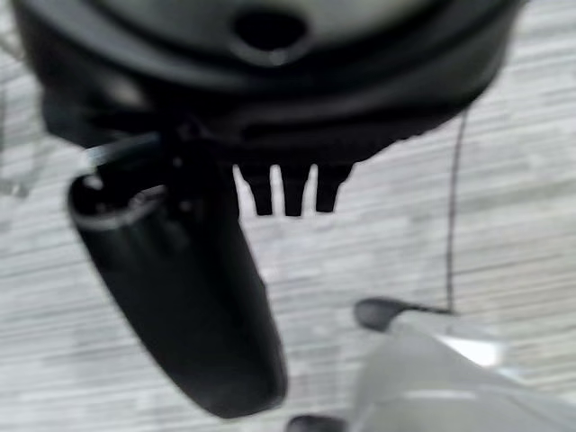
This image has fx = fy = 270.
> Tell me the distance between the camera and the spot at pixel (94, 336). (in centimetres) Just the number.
69.0
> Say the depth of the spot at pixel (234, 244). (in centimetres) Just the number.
7.3
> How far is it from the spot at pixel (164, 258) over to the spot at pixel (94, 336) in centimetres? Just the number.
82.4
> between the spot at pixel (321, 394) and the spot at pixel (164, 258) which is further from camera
spot at pixel (321, 394)
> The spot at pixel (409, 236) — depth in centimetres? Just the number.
61.1
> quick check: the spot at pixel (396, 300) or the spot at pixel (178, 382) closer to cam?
spot at pixel (178, 382)
